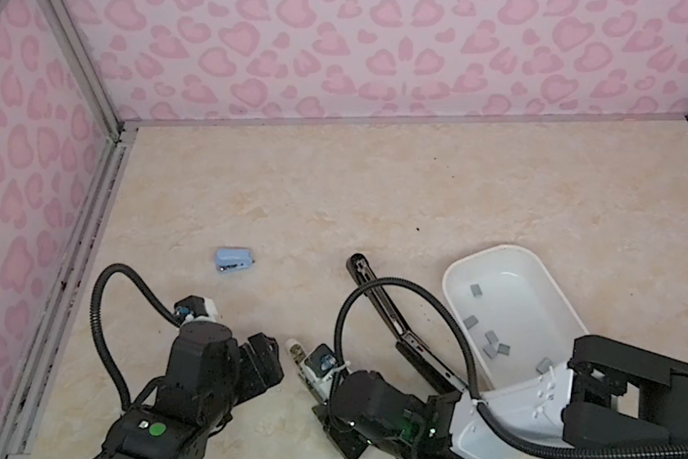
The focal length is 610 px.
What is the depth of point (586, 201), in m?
1.108
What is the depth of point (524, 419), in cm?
55.3
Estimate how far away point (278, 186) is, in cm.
113.4
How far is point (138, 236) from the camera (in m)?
1.068
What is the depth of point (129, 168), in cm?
117.4
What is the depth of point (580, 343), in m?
0.533
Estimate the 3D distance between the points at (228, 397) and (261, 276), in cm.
31.8
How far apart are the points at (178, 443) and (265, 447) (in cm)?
28.1
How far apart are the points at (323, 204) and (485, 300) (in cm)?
33.2
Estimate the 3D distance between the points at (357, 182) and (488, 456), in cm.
60.3
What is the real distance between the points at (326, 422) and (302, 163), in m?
0.523
